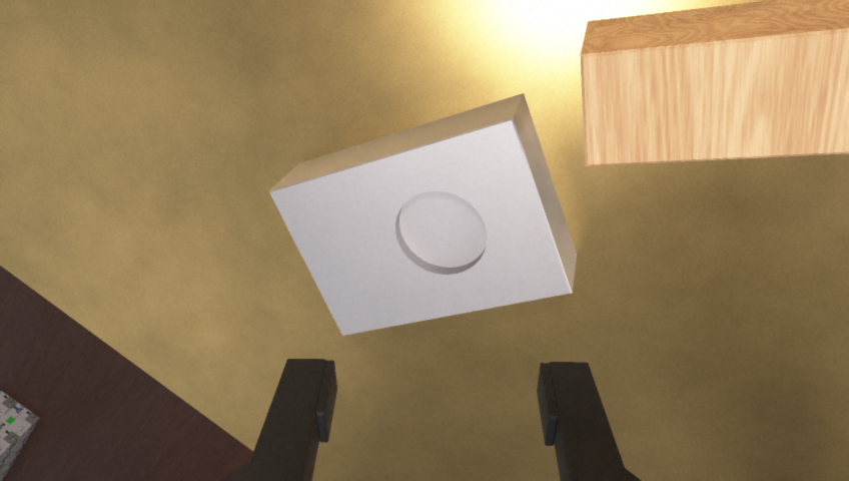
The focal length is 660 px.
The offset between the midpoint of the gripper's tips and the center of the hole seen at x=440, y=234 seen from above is 2 centimeters.
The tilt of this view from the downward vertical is 32°.
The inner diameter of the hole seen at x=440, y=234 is 3 centimeters.
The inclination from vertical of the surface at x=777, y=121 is 90°.
